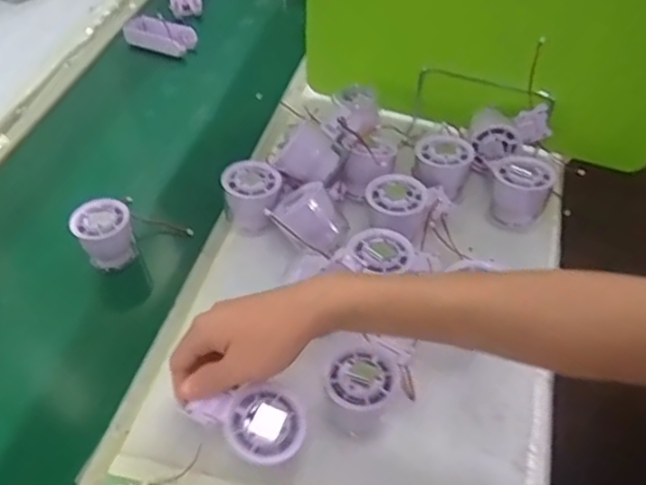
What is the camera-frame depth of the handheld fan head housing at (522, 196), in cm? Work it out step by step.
Edges: (522, 154), (522, 228)
Actual size parallel to the image plane ≈ 7.4 cm
Apparent size = 228 − 154 = 74 px
Focal length ≈ 640 px
Depth = focal length × actual size / apparent size = 640 × 7.4 / 74 = 64.0 cm
